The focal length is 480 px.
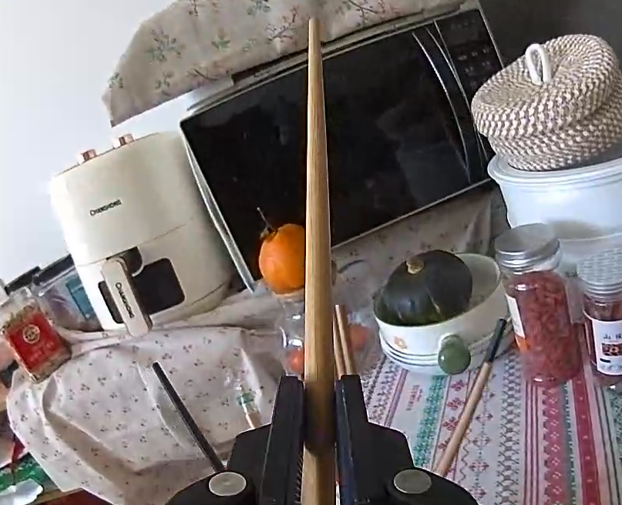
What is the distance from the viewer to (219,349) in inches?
25.83

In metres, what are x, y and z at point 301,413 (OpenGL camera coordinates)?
(-0.002, -0.037, -0.104)

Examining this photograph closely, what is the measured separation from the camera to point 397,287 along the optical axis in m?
0.507

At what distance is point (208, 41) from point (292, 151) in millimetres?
180

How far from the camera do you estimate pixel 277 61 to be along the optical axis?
575 mm

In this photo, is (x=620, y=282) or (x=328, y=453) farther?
(x=620, y=282)

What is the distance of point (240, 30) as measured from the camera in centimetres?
53.7

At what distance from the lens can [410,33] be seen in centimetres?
57.5

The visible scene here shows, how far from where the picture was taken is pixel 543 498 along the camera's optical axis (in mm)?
289

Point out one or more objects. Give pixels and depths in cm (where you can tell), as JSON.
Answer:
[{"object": "electric pot", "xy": [613, 213], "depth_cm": 35.9}, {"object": "microwave", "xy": [335, 167]}, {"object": "beige-and-white woven lid", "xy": [555, 113], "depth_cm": 34.8}, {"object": "dark green squash", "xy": [428, 286], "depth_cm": 48.2}, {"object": "tan bamboo chopstick", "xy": [317, 306], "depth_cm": 13.1}, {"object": "air fryer", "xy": [127, 229], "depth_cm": 65.9}]

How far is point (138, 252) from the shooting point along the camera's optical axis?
66.7 cm

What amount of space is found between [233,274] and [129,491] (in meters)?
0.420

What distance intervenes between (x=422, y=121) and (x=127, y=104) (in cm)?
38.2

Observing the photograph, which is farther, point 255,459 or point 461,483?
point 461,483

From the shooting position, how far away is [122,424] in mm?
666

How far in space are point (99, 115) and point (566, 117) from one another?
85.0cm

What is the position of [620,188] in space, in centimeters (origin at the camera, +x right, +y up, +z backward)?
(26.9, 5.8, -34.6)

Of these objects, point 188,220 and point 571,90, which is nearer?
point 571,90
